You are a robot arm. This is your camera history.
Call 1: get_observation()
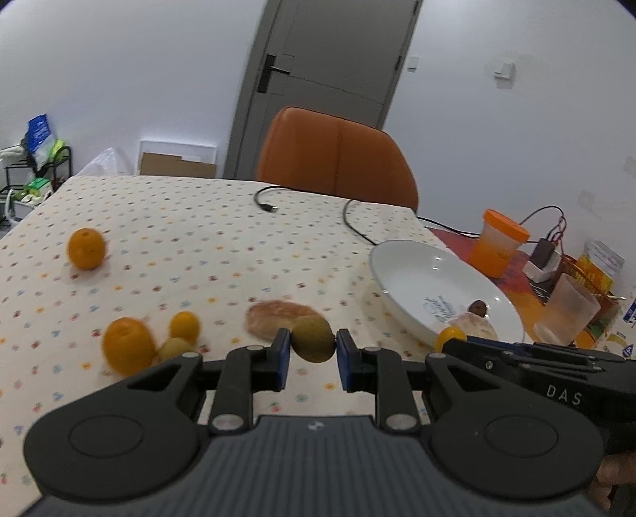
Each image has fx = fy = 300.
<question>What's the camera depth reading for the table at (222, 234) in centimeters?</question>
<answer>34.2</answer>
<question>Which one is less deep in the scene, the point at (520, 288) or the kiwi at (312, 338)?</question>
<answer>kiwi at (312, 338)</answer>
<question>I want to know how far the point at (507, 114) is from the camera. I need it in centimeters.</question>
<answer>84.3</answer>
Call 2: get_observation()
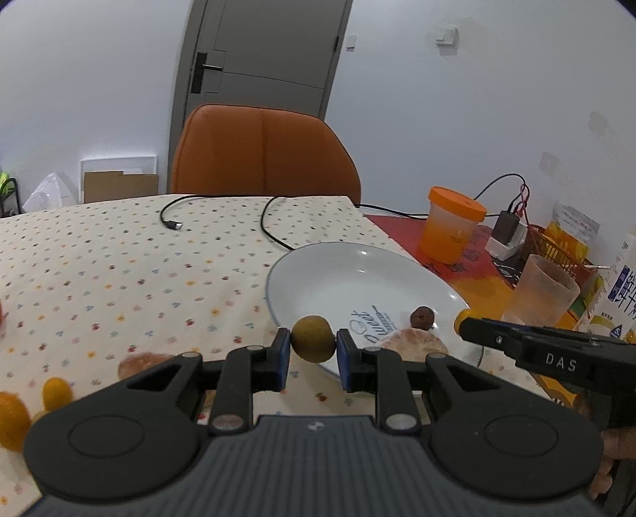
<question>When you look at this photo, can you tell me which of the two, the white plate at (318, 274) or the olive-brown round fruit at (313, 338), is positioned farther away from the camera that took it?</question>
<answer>white plate</answer>
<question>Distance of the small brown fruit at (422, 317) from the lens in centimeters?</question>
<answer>27.2</answer>
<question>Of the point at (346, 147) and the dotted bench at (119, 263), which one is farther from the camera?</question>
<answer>point at (346, 147)</answer>
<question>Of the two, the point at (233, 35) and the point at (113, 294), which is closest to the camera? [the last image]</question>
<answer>point at (113, 294)</answer>
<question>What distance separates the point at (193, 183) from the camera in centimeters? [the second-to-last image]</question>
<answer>45.4</answer>
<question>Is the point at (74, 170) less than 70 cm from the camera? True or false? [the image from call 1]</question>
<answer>False.</answer>
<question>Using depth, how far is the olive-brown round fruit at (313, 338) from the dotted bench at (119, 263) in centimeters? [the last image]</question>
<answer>25.3</answer>
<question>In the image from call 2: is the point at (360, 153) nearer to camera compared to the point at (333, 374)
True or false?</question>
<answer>False.</answer>
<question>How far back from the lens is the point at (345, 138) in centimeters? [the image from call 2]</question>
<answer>148.0</answer>
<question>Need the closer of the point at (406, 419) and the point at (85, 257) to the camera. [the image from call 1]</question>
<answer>point at (406, 419)</answer>
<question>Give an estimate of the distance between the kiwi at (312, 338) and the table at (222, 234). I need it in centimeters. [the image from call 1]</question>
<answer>23.9</answer>
